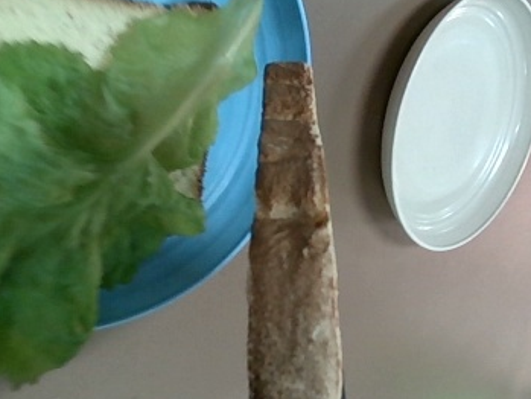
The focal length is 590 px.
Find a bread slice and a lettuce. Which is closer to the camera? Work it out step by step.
Bread slice: pixel (295, 332), depth ≈ 11.6 cm
Lettuce: pixel (11, 195), depth ≈ 20.3 cm
Compare the depths: 11.6 < 20.3
Answer: bread slice
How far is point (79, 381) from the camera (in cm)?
29.1
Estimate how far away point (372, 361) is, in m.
0.49
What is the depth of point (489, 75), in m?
0.48
